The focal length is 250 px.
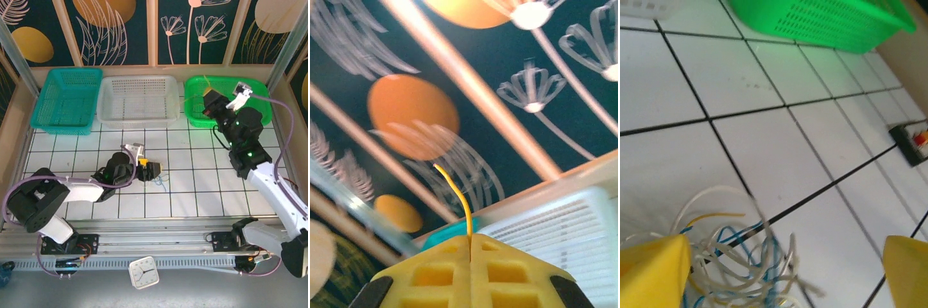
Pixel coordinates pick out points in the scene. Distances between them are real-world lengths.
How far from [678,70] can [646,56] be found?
0.088ft

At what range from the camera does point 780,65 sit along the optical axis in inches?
12.65

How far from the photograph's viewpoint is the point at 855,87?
0.41 metres

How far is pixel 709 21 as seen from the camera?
286 mm

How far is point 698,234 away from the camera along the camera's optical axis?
0.546 feet

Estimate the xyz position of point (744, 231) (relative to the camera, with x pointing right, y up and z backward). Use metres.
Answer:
(-0.022, -0.056, -0.184)

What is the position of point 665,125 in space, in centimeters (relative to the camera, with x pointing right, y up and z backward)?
(-8.2, 2.2, -19.3)

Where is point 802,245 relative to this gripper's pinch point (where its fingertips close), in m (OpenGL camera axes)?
(0.019, -0.040, -0.111)

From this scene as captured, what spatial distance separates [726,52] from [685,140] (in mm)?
128

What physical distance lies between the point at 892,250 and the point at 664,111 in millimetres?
181

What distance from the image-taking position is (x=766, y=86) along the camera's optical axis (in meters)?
0.28

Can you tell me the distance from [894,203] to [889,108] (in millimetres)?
209

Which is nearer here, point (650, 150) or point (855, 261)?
point (650, 150)

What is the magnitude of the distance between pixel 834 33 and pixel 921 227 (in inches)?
11.69

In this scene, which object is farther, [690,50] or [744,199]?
[690,50]

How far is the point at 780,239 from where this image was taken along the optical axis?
0.646 ft

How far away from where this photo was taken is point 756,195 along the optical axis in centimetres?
20.6

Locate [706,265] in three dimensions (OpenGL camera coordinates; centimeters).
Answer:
(-4.2, -7.0, -15.9)

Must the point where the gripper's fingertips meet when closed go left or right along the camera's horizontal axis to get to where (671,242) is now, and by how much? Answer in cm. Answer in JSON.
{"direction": "left", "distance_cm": 3.8}

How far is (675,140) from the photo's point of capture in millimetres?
191

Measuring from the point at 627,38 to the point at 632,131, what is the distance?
0.09 metres

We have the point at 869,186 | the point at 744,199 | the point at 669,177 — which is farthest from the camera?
the point at 869,186

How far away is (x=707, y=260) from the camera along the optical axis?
160mm

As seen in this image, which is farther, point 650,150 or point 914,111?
point 914,111

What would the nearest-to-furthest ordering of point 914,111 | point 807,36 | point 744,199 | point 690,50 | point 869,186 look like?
point 744,199, point 690,50, point 869,186, point 807,36, point 914,111

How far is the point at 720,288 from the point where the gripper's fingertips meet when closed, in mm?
84

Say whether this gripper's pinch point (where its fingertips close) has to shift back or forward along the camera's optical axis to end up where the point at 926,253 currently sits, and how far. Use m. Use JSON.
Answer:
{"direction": "back", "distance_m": 0.020}
